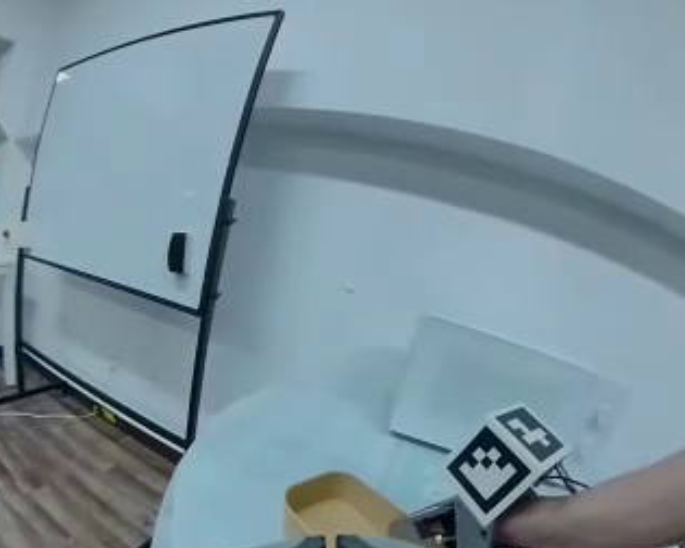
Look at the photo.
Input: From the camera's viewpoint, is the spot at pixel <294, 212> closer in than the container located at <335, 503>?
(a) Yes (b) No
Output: (b)
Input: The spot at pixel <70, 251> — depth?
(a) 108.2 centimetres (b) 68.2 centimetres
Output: (a)
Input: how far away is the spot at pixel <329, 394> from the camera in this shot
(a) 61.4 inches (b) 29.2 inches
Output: (b)
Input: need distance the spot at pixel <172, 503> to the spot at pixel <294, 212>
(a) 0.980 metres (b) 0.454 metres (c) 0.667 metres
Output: (a)
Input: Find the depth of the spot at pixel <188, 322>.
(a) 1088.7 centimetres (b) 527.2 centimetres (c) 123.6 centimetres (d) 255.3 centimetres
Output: (c)
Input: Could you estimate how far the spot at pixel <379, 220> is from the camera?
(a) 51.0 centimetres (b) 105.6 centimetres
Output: (b)
